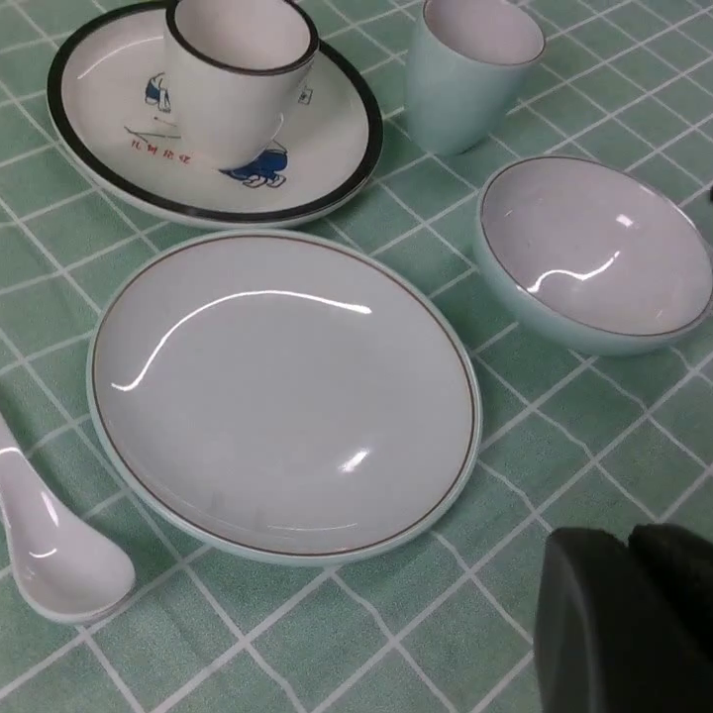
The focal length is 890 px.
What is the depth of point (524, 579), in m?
0.39
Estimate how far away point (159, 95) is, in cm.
52.5
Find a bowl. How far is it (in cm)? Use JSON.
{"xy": [589, 251], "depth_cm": 51.8}
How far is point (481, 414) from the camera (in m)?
0.42
